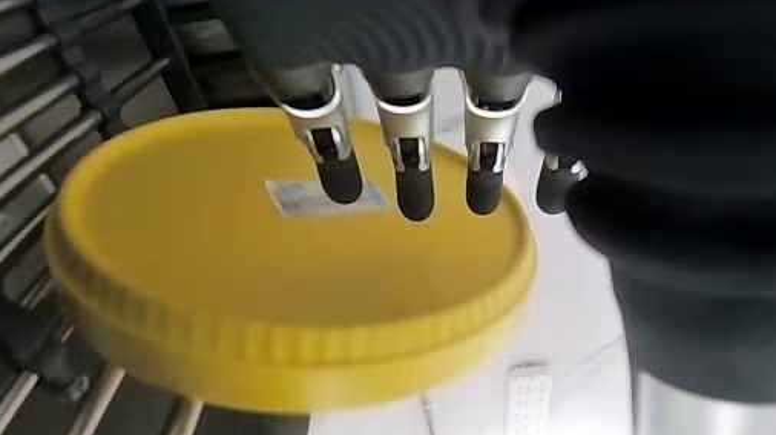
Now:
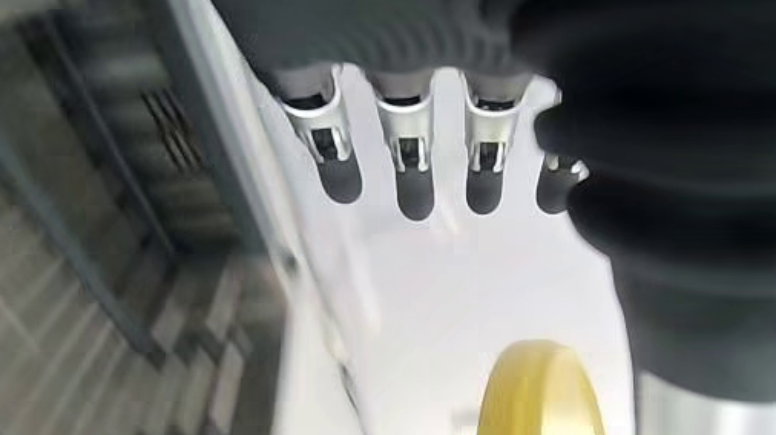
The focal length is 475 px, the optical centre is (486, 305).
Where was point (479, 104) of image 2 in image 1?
on the gripper
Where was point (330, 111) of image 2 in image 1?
on the gripper
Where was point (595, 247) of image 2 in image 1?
on the gripper
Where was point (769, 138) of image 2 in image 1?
on the gripper
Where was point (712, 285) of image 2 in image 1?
on the gripper
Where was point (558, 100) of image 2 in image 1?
on the gripper
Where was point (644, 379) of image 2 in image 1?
on the gripper
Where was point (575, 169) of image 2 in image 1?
on the gripper
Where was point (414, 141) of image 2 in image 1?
on the gripper
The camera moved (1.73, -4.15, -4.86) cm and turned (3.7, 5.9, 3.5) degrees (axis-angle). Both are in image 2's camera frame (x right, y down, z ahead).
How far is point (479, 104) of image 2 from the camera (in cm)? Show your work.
Same point in image 1: it moves with the camera, so can't triangulate
Estimated depth ≈ 13.7 cm
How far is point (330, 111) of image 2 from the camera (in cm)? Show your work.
Same point in image 1: it moves with the camera, so can't triangulate
Estimated depth ≈ 13.4 cm
